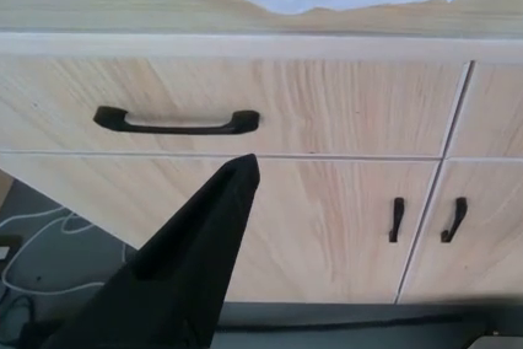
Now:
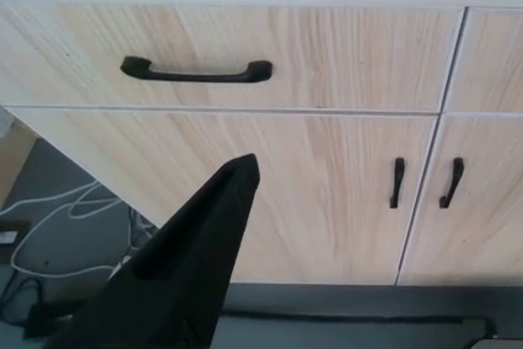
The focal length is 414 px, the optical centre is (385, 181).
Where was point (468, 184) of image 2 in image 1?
[472, 221]
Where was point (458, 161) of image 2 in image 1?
[461, 200]
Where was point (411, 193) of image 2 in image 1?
[412, 228]
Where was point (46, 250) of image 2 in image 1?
[38, 266]
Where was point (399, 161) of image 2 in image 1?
[398, 201]
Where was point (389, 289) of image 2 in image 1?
[389, 306]
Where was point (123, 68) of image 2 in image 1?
[97, 117]
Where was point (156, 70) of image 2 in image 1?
[133, 120]
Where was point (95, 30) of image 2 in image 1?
[62, 82]
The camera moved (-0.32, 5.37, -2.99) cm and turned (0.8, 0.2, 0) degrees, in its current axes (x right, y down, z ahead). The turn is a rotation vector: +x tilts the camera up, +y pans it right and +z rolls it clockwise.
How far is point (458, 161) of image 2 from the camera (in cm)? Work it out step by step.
Same point in image 1: (461, 200)
Lens distortion: small
Without the rotation = (461, 200) rotated by (-0.8, -0.2, 0) degrees = (460, 206)
Disparity in y = 206 - 161 = 45 px
Pixels from centre = 206 - 181 = 25 px
Depth = (focal length * move down - pixels from centre * move ahead) / disparity = (414 * 5.37 - 25 * (-2.99)) / 45 = (2223.18 - (-74.75)) / 45 = 2297.93 / 45 = 51.1 cm
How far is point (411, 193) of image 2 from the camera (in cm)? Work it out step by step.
Same point in image 1: (412, 228)
Lens distortion: small
Without the rotation = (412, 228) rotated by (-0.8, -0.2, 0) degrees = (411, 234)
Disparity in y = 234 - 193 = 41 px
Pixels from centre = 234 - 181 = 53 px
Depth = (focal length * move down - pixels from centre * move ahead) / disparity = (414 * 5.37 - 53 * (-2.99)) / 41 = (2223.18 - (-158.47)) / 41 = 2381.65 / 41 = 58.1 cm
